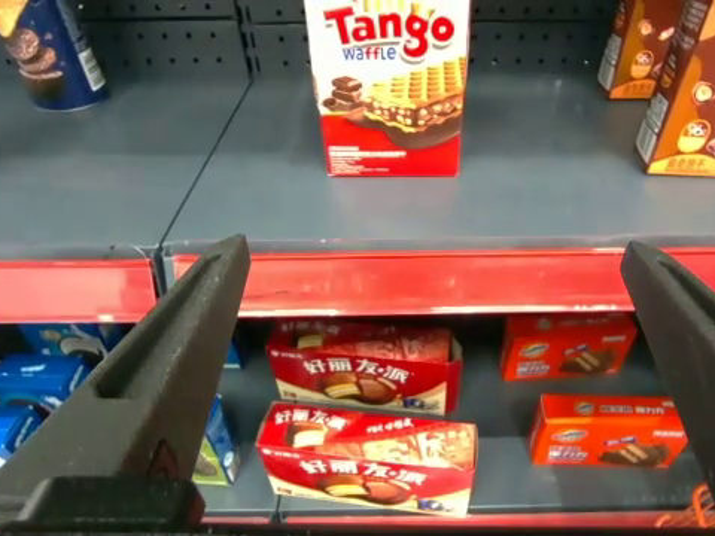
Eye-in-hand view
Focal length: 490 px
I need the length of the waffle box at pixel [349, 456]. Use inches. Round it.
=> It measures roughly 9 inches.
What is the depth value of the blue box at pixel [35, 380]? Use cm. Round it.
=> Close to 58 centimetres.
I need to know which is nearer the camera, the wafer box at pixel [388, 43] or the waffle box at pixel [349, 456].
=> The wafer box sits closer.
